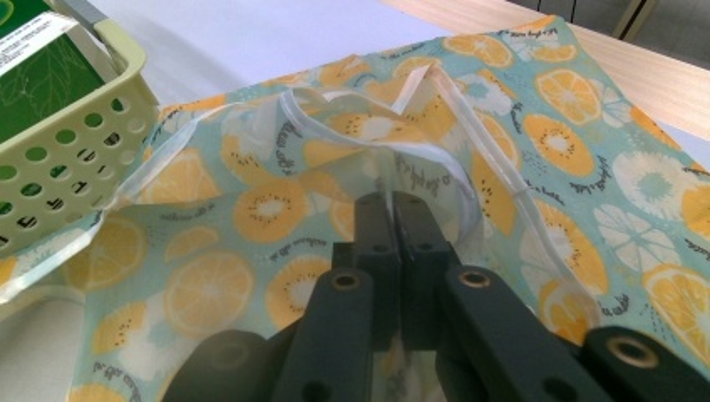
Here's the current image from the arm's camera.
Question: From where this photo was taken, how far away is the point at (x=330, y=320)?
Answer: 62mm.

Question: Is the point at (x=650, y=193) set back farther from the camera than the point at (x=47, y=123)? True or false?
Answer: True.

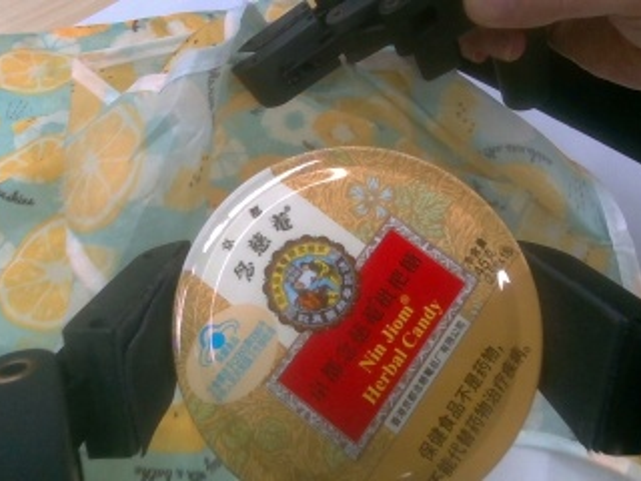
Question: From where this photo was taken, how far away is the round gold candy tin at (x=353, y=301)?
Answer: 75mm.

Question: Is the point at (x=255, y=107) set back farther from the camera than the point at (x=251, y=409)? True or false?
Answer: True.

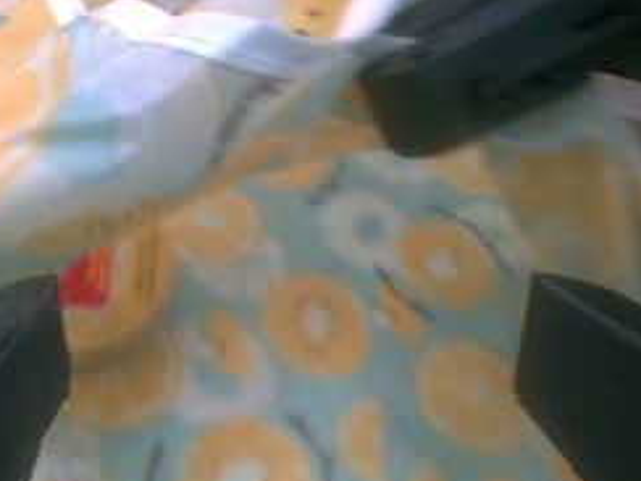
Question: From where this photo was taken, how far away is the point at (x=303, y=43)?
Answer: 91mm.

